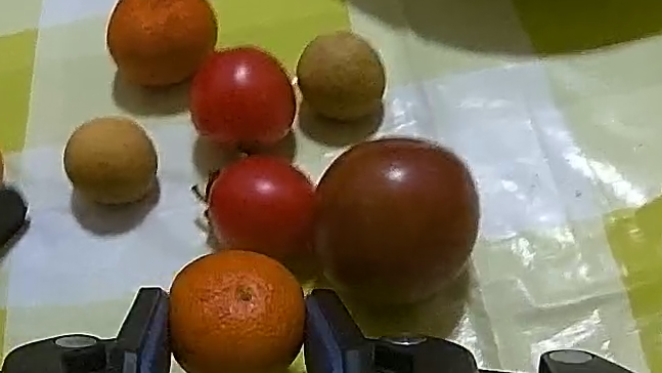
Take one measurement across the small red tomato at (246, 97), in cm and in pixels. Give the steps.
Real size ≈ 3.0 cm
Opposite edges: (190, 97), (295, 97)
Size in the image = 295 - 190 = 105 px
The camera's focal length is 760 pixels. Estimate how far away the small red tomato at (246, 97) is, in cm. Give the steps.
Distance from the camera = focal length * real size / size in the image = 760 * 3.0 / 105 = 21.7 cm
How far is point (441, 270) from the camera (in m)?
0.165
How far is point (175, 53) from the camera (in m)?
0.230
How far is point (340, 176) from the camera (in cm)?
17.6
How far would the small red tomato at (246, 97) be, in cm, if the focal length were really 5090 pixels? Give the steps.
Distance from the camera = focal length * real size / size in the image = 5090 * 3.0 / 105 = 145.4 cm
